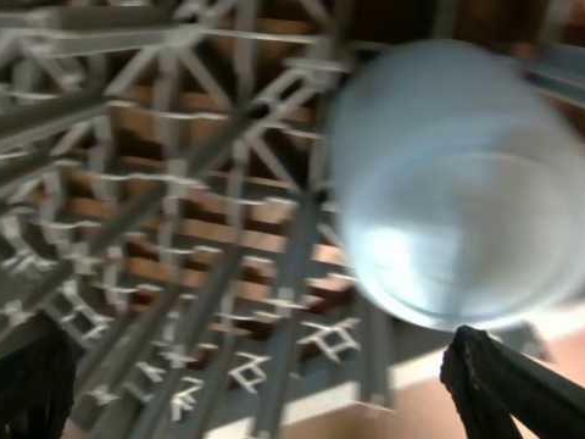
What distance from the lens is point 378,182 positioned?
115 mm

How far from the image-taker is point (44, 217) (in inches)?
8.85

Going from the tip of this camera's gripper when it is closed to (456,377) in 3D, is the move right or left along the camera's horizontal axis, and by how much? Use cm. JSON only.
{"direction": "right", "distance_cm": 4.6}

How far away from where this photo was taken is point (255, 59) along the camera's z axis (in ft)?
0.561

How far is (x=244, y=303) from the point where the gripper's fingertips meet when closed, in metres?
0.141

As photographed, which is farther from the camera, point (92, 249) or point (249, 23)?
point (249, 23)

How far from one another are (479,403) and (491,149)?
2.46 inches

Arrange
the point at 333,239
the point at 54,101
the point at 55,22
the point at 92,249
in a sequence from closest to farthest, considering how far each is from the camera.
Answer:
the point at 55,22 < the point at 92,249 < the point at 54,101 < the point at 333,239

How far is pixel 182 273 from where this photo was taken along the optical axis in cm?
23.9

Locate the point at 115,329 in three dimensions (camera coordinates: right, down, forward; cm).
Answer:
(-11.4, 7.1, 24.5)

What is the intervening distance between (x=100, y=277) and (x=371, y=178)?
0.700 ft

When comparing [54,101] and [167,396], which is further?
[167,396]

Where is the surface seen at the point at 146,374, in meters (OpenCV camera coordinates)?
(-0.114, 0.122, 0.300)

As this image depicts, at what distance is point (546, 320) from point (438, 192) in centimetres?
11.5

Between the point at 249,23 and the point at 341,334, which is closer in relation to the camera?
the point at 249,23

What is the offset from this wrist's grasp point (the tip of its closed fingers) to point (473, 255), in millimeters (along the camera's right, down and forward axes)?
(60, -24, 23)

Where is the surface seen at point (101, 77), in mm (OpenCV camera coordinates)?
(-93, -69, 183)

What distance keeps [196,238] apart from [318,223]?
3.10 inches

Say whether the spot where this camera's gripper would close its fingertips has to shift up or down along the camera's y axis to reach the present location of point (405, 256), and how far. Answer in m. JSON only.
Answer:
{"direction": "up", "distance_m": 0.024}

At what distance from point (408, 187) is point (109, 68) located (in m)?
0.154

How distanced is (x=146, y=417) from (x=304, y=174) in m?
0.181

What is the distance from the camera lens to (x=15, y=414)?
0.070 meters

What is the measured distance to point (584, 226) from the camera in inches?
4.46

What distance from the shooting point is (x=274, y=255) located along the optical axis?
0.223 meters

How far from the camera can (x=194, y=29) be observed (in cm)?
16.6

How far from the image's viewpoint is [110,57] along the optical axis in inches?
7.16

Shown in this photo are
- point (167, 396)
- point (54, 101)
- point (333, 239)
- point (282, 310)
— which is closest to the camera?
point (54, 101)
